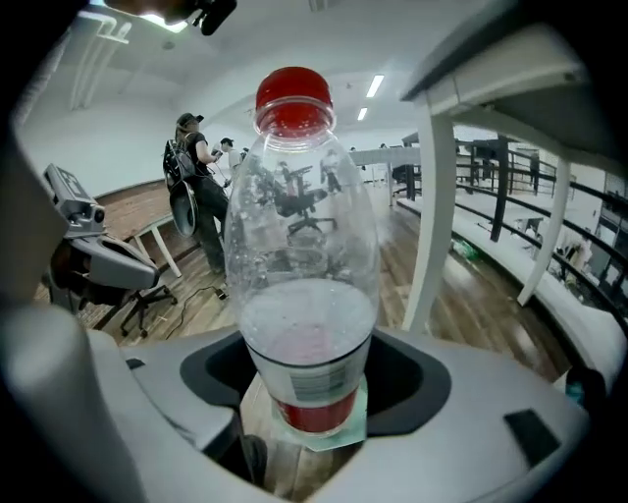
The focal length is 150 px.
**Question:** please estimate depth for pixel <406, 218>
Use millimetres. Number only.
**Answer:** 1468

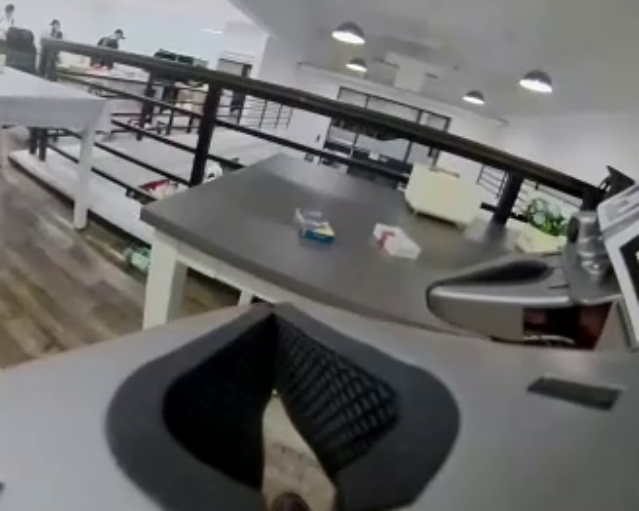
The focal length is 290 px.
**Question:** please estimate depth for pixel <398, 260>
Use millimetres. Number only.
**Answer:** 547

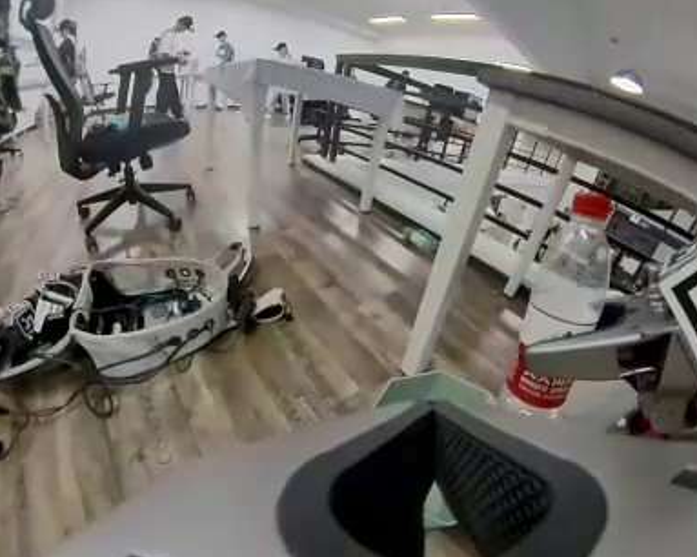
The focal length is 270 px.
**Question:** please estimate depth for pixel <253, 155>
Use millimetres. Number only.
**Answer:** 1105

